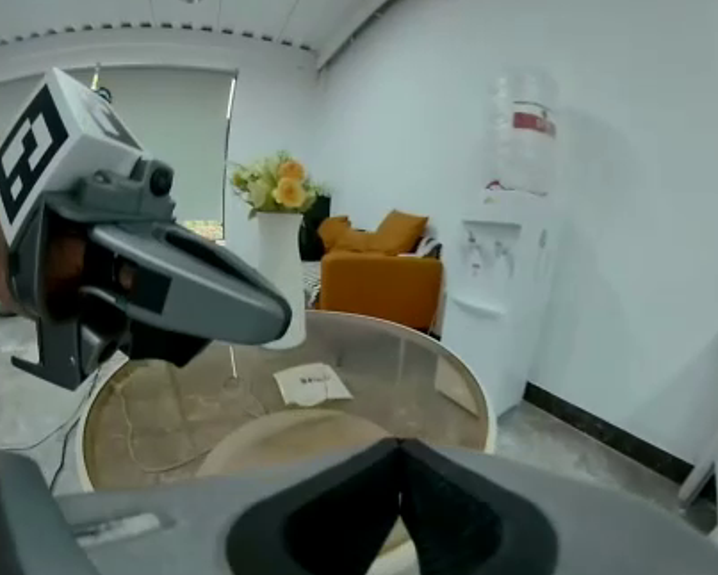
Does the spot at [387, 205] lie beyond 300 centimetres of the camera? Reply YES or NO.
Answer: NO.
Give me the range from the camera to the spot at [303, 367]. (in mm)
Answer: 418 millimetres.
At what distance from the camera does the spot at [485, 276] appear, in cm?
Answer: 90.5 centimetres.
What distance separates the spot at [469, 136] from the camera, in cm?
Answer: 127.7 centimetres.
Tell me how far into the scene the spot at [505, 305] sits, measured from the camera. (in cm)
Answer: 81.9 centimetres.
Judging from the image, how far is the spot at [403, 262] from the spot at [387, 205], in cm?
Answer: 79.8 centimetres.
